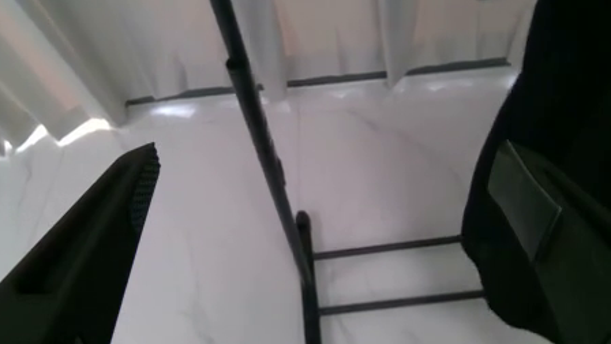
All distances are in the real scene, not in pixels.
Q1. Measure pixel (471, 86) to pixel (359, 63), straight line. Answer in a sentence.
A1. That's roughly 0.36 m.

Q2. What distance separates pixel (424, 276) from pixel (378, 262)? Answer in a sentence.
A2. That's roughly 0.12 m.

Q3. Pixel (197, 230) and pixel (359, 63): how much farther off is the second one? Tell me briefly.
A3. Around 0.20 m, I think.

Q4. Need depth of pixel (424, 276) from the camera. Answer in a sentence.
A4. I'd estimate 1.09 m.

